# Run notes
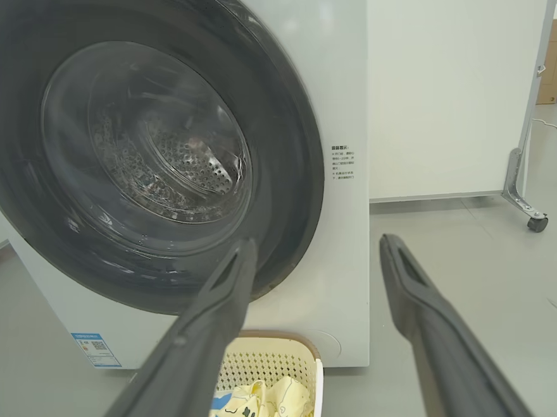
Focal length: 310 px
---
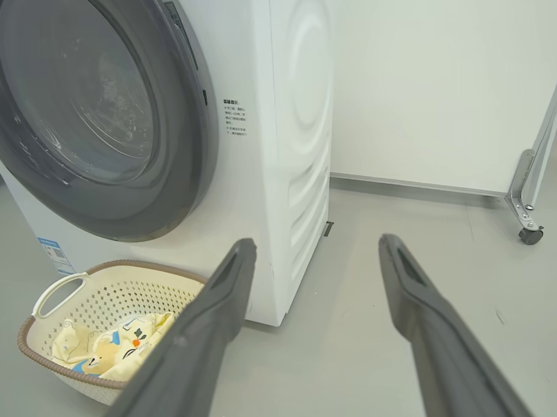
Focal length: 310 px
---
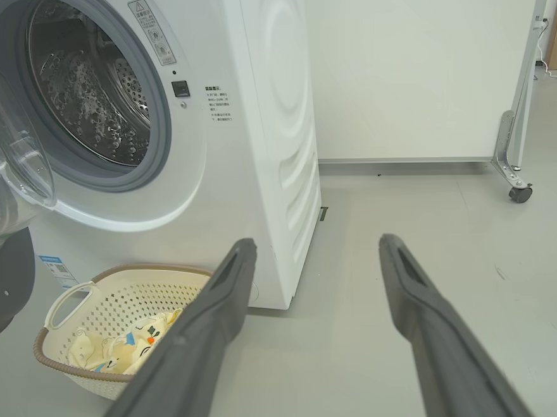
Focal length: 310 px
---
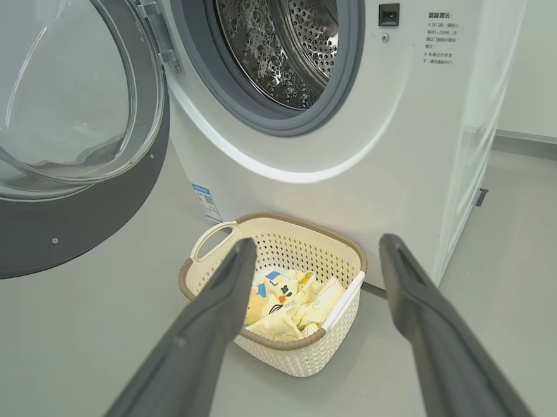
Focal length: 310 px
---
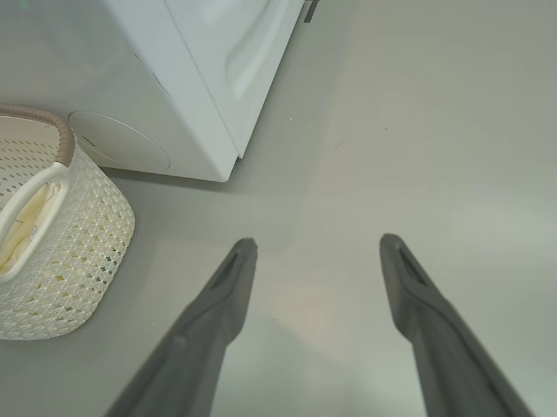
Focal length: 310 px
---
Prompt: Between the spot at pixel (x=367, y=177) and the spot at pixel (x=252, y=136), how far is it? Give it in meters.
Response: 0.172

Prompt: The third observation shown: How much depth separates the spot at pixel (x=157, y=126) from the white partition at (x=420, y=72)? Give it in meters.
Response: 0.416

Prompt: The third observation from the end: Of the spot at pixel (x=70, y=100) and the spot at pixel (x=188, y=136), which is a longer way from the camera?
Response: spot at pixel (x=70, y=100)

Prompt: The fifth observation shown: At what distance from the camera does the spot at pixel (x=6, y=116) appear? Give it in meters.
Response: 0.333

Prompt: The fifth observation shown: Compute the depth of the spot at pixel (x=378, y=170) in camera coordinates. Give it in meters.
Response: 0.392

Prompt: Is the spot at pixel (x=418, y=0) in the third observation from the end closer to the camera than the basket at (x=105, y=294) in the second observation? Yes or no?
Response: No.

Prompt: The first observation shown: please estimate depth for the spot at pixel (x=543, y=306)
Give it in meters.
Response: 0.674

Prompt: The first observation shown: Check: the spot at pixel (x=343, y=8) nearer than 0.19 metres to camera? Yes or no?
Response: No.

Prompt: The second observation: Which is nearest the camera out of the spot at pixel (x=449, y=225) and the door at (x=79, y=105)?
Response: door at (x=79, y=105)

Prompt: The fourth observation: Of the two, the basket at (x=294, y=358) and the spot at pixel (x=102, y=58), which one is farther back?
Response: spot at pixel (x=102, y=58)

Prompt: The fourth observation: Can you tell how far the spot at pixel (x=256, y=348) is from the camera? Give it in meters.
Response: 0.453

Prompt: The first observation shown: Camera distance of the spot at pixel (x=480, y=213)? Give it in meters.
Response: 1.090

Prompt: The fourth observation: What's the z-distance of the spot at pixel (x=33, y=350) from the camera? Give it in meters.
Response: 0.668

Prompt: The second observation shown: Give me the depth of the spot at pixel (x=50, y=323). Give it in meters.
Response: 0.590

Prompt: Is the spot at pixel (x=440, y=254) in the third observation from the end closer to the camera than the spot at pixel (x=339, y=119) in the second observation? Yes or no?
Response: Yes.

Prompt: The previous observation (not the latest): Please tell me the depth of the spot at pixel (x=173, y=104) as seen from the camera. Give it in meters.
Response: 0.637

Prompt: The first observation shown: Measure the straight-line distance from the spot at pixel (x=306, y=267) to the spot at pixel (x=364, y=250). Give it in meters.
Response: 0.096

